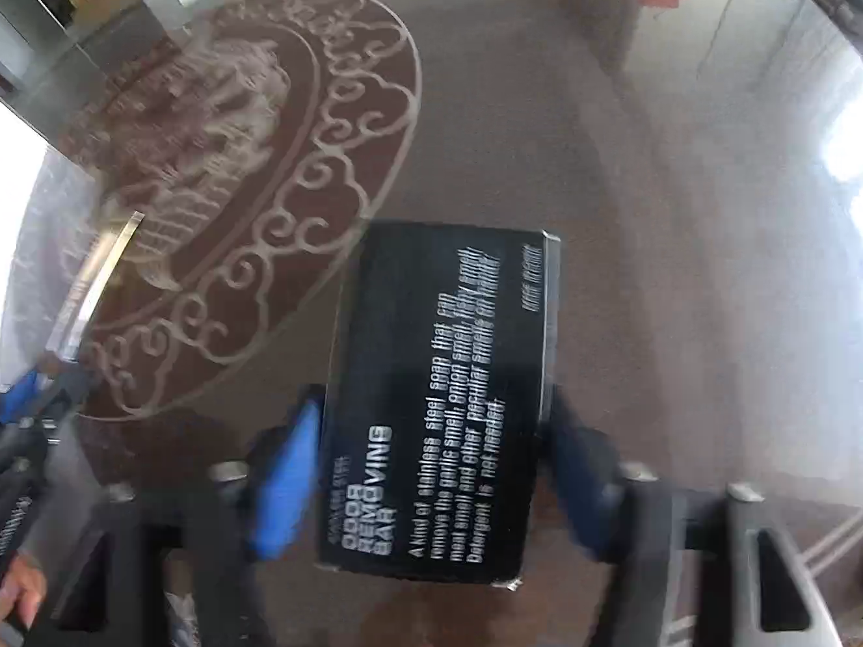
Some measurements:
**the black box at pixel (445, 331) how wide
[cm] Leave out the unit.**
5.7

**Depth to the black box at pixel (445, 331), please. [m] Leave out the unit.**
0.103

